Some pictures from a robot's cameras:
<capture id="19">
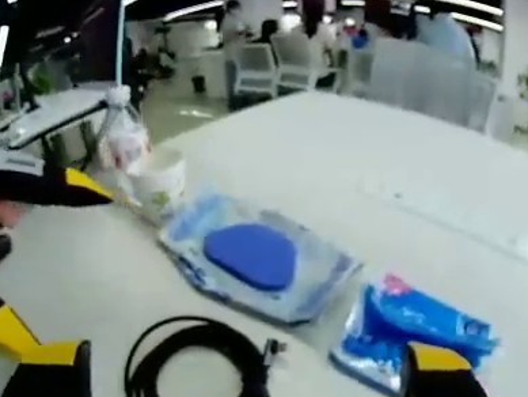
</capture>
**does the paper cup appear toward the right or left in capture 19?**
Left.

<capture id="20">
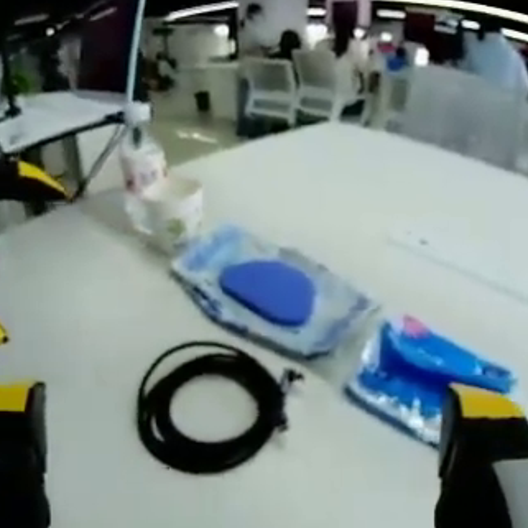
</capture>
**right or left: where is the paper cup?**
Left.

